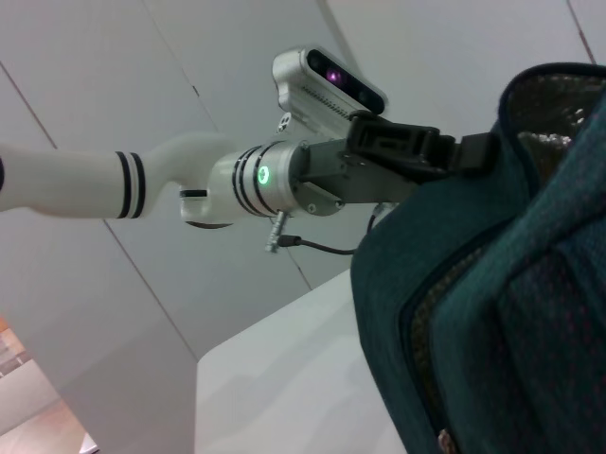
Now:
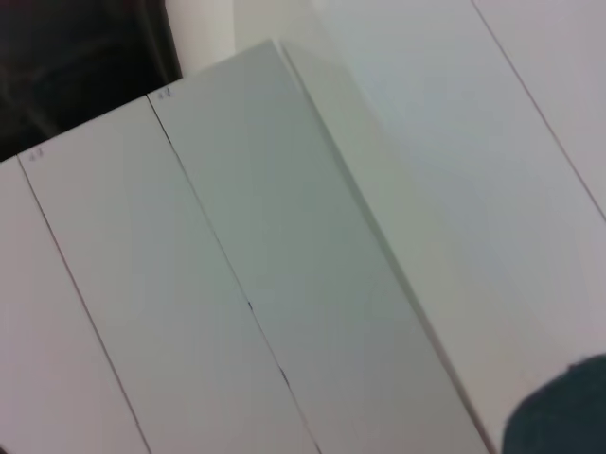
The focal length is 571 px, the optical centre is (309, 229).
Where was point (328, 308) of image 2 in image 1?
[272, 82]
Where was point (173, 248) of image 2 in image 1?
[102, 19]
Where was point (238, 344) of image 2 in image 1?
[183, 121]
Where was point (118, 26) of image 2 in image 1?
out of view
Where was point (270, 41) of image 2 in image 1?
out of view
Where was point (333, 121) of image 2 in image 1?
out of view
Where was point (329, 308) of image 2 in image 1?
[274, 81]
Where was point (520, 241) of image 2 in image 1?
out of view
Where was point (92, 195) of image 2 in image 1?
out of view
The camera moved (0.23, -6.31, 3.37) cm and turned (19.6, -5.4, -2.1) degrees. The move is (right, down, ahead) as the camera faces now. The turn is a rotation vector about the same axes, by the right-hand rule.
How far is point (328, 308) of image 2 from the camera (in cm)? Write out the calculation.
In image 1: (272, 82)
Lens distortion: small
Without the rotation = (272, 82) rotated by (-19.6, 5.4, 2.1) degrees = (328, 281)
Parallax in y = 281 − 308 = -27 px
Pixels from centre = 281 − 229 = 52 px
Depth = (focal length × move down − pixels from centre × move ahead) ÷ parallax = (571 × (-6.31) − 52 × 3.37) ÷ (-27) = (-3603.01 − 175.24) ÷ (-27) = -3778.25 ÷ (-27) = 139.9 cm
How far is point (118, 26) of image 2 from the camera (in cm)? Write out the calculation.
In image 1: out of view, so can't triangulate
Estimated depth ≈ 390.1 cm
